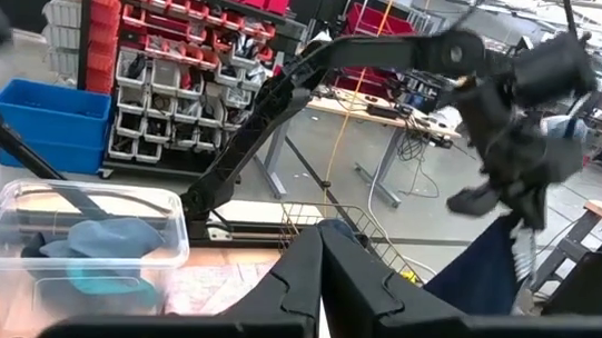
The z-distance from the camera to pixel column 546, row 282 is 2.62 metres.
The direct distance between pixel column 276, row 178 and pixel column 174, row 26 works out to 1.35 metres.
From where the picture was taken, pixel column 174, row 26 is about 2.02 metres away.
